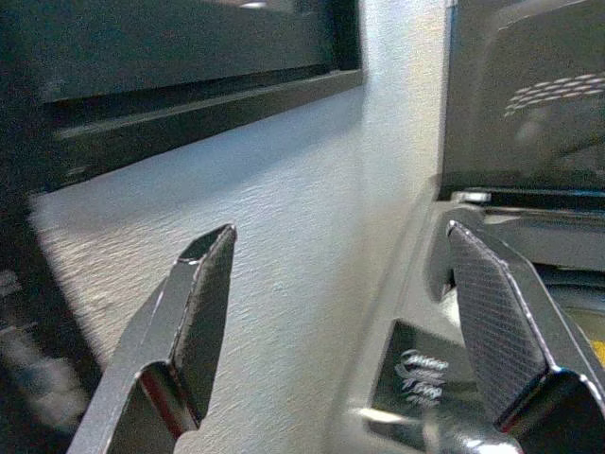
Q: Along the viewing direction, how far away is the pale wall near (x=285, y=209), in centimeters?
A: approximately 44.9 centimeters
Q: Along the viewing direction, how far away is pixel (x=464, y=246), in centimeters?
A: approximately 9.9 centimeters
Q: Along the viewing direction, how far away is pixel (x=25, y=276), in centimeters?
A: approximately 20.2 centimeters
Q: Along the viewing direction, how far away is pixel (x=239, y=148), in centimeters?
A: approximately 35.6 centimeters
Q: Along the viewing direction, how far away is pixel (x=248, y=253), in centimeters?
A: approximately 38.5 centimeters
